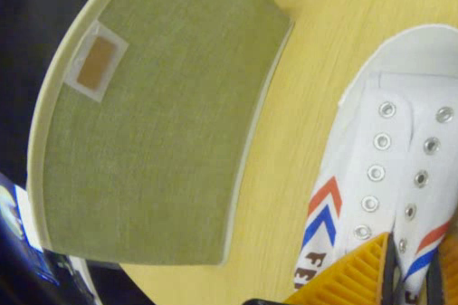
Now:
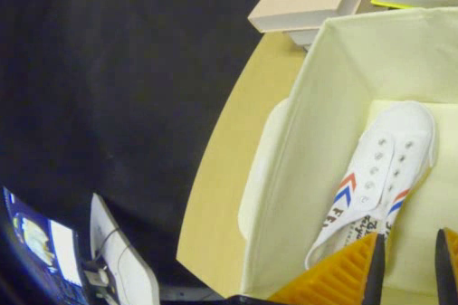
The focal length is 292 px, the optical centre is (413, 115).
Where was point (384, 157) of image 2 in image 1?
[388, 177]
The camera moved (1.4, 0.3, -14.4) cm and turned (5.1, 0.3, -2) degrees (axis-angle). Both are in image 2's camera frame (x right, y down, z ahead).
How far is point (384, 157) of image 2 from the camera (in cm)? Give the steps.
Match in image 1: (388, 177)
Lens distortion: too large to triangulate
Estimated depth ~ 29.9 cm
